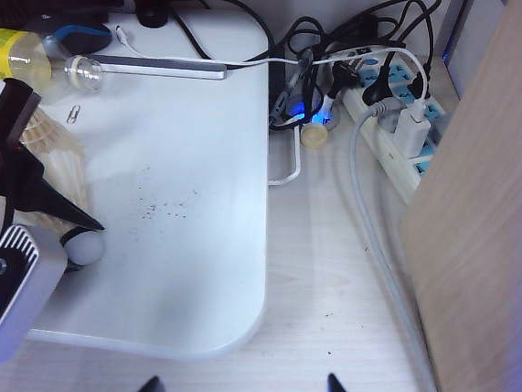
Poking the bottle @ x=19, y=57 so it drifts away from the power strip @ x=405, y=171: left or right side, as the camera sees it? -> right
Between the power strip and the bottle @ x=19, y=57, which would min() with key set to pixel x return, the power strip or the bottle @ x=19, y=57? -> the bottle
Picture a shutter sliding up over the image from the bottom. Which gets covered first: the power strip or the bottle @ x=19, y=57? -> the power strip
